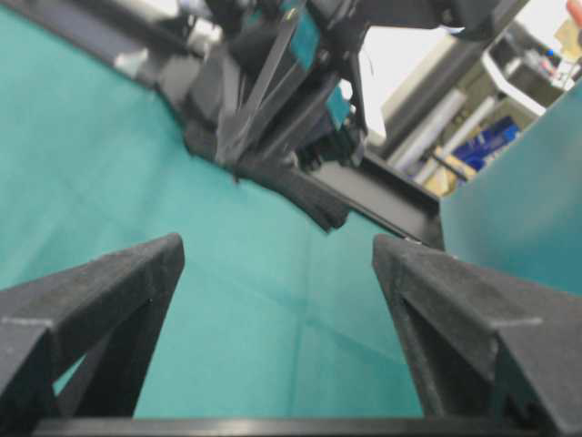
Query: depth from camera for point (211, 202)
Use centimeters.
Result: The camera is 66.0cm from point (211, 202).
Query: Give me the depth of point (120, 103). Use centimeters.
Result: Somewhere near 70.8cm.
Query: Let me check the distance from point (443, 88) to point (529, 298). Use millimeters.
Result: Close to 2756mm.
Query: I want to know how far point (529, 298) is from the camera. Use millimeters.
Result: 100mm, roughly.
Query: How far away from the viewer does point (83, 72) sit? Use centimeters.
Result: Close to 71.2cm.
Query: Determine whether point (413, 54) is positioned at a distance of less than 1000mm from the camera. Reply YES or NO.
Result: NO
